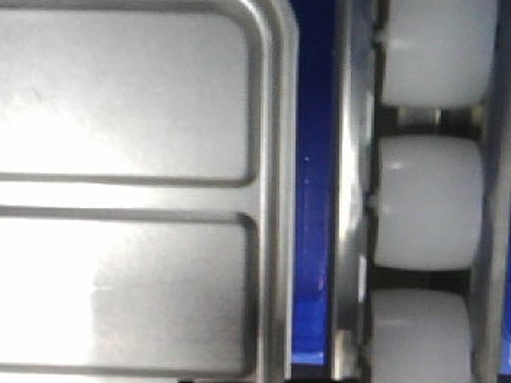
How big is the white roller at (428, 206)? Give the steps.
Real size: about 3.1 cm
Opposite edges: (427, 270), (431, 136)
Apparent size = sqrt((431 - 427)^2 + (270 - 136)^2) = 134 px
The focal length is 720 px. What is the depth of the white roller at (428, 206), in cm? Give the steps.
Distance = focal length * real size / apparent size = 720 * 3.1 / 134 = 16.7 cm
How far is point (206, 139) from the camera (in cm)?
16.0
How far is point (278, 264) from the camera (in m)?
0.163
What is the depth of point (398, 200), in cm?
16.4
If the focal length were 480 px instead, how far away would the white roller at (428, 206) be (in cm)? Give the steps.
Distance = focal length * real size / apparent size = 480 * 3.1 / 134 = 11.1 cm
